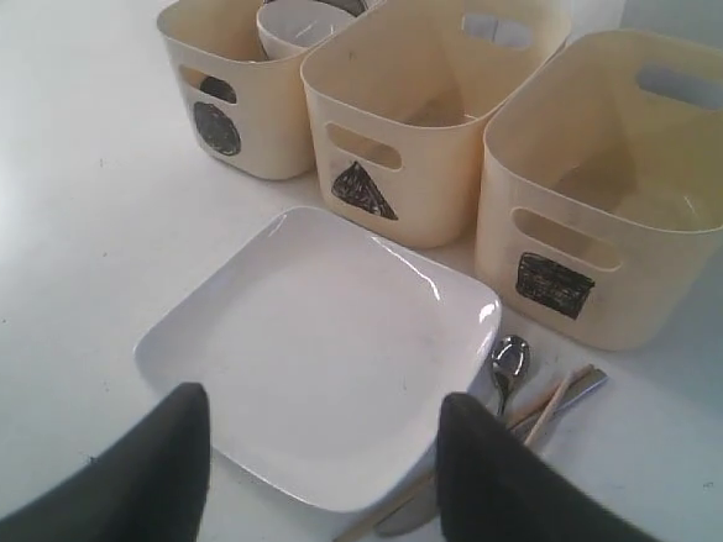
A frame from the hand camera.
Which side of the fingers is the large square white plate @ (329, 340) on, and how far over? Answer in a sentence. Measured sideways from the fingers, the position of the large square white plate @ (329, 340) is 0.007 m to the right.
If the hand keeps moving straight where it points, how far until the fingertips are level with the large square white plate @ (329, 340)? Answer in a sentence. Along the tool axis, the large square white plate @ (329, 340) sits beyond the tool tip by 0.343 m.
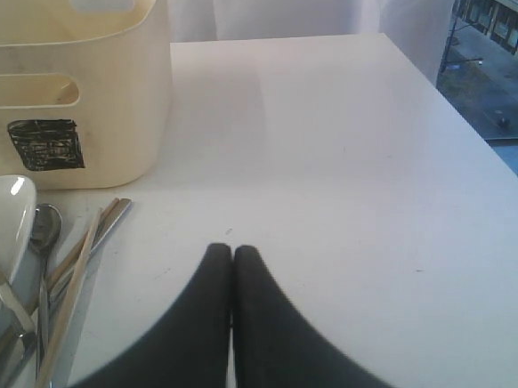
Which side of the fingers is the spoon @ (48, 222) on, and how far over? Answer in a sentence. Measured sideways from the fingers, the position of the spoon @ (48, 222) is 0.143 m to the left.
If the hand keeps moving straight where it points, how far until the fingertips are level with the spoon @ (48, 222)? Answer in a sentence. Along the tool axis, the spoon @ (48, 222) sits beyond the tool tip by 0.210 m.
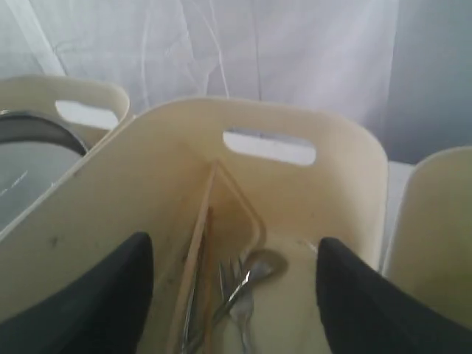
Which side of the fingers is the fork @ (241, 310) on, and how far over? Answer in a sentence. Measured sideways from the fingers, the position of the fork @ (241, 310) is 0.007 m to the right.
If the hand keeps moving straight where it points, how far until the fingertips are level with the fork @ (241, 310)? Answer in a sentence. Along the tool axis, the fork @ (241, 310) sits beyond the tool tip by 0.124 m.
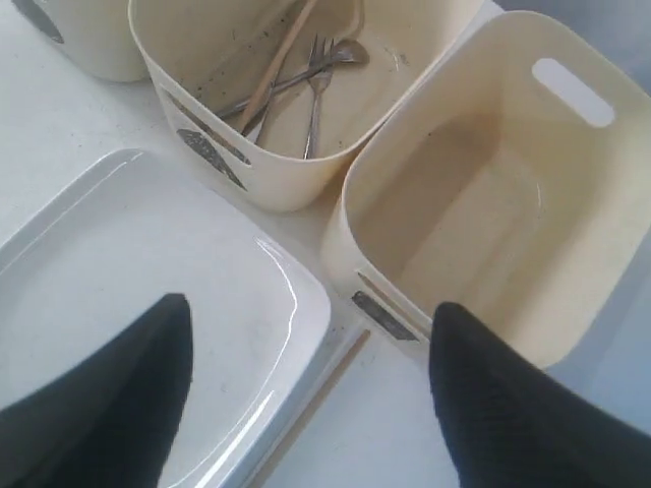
Which side of the fingers is the spoon @ (349, 51) on, and how far over? Answer in a sentence. Measured sideways from the fingers, the position of the spoon @ (349, 51) is 0.031 m to the right.
If the hand keeps moving straight where it points, how far until the fingertips are level with the spoon @ (349, 51)? Answer in a sentence. Along the tool axis, the spoon @ (349, 51) sits beyond the tool tip by 0.434 m.
